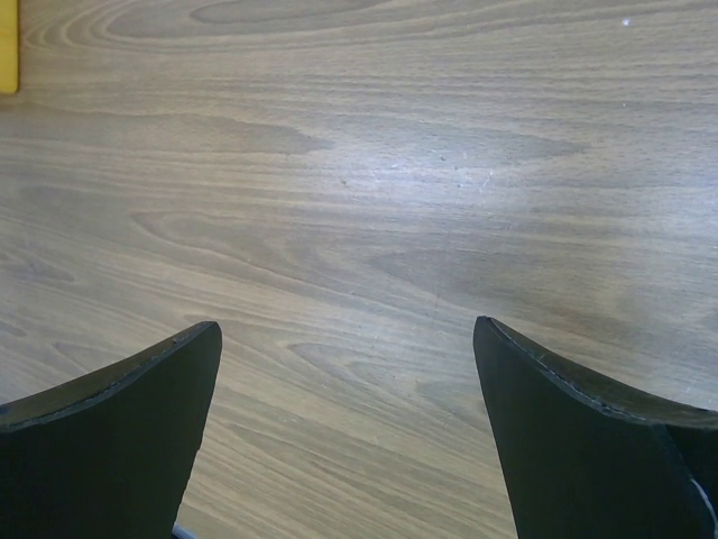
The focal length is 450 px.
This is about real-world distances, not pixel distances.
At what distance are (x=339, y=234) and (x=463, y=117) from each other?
0.10 m

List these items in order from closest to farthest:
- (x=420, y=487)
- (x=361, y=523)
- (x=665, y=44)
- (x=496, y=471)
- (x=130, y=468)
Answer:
(x=130, y=468) → (x=665, y=44) → (x=496, y=471) → (x=420, y=487) → (x=361, y=523)

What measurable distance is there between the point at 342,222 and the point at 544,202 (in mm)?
111

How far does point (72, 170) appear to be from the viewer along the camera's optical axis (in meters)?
0.39

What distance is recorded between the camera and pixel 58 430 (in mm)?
71

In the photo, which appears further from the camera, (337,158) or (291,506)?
(291,506)

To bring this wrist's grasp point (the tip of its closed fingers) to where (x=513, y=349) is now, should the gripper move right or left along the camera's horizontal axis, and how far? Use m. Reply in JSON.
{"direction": "right", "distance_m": 0.044}

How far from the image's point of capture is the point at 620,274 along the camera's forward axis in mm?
196

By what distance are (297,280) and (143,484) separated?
190mm

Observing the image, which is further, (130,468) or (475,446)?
(475,446)

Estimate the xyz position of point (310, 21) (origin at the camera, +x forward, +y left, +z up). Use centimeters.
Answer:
(26.0, 3.0, 14.8)

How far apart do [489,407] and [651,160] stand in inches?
5.23

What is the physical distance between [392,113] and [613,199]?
0.389ft

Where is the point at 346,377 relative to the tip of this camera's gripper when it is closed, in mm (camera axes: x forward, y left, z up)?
(122, 4, -45)

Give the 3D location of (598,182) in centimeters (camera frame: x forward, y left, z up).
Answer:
(19.7, -10.6, 4.0)

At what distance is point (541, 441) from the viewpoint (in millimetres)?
95

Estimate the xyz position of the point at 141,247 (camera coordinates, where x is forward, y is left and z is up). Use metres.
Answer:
(0.353, 0.176, 0.020)

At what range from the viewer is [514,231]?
21.6 cm

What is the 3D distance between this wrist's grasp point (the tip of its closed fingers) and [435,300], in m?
0.10

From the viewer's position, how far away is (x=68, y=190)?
1.294ft

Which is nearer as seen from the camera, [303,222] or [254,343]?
[303,222]

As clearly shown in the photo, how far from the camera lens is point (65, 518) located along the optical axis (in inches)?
2.88

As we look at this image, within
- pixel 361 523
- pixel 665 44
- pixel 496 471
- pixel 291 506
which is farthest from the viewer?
pixel 291 506

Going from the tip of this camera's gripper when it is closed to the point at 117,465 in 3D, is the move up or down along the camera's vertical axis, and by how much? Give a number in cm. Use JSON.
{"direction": "down", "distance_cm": 1.9}

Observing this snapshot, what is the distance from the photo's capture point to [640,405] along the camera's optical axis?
7.5cm

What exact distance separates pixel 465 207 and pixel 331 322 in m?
0.11

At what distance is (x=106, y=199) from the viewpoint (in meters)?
0.37
